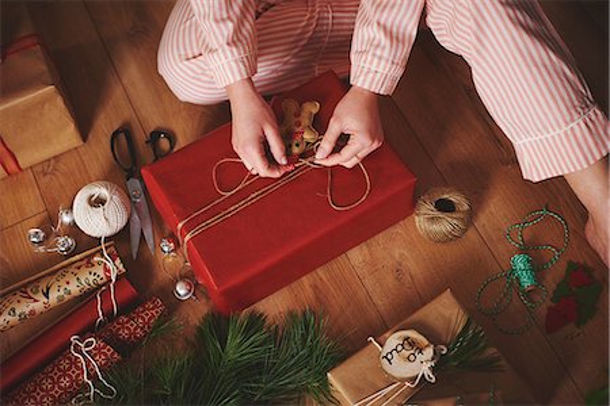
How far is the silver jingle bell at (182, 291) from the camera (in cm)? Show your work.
Opposite edges: (183, 278), (183, 300)
Real size ≈ 3.8 cm
Apparent size = 300 − 278 = 22 px
Focal length ≈ 670 px
Depth = focal length × real size ÷ apparent size = 670 × 3.8 ÷ 22 = 115.7 cm
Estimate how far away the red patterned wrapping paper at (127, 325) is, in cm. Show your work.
Opposite edges: (106, 343), (164, 304)
Real size ≈ 11.7 cm
Apparent size = √((164 − 106)² + (343 − 304)²) = 70 px
Depth = focal length × real size ÷ apparent size = 670 × 11.7 ÷ 70 = 112.0 cm
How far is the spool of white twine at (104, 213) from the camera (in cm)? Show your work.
Opposite edges: (71, 210), (130, 210)
Real size ≈ 10.2 cm
Apparent size = 130 − 71 = 59 px
Depth = focal length × real size ÷ apparent size = 670 × 10.2 ÷ 59 = 115.8 cm
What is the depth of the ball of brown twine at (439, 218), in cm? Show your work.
Opposite edges: (413, 214), (471, 214)
Real size ≈ 9.9 cm
Apparent size = 471 − 413 = 58 px
Depth = focal length × real size ÷ apparent size = 670 × 9.9 ÷ 58 = 114.4 cm
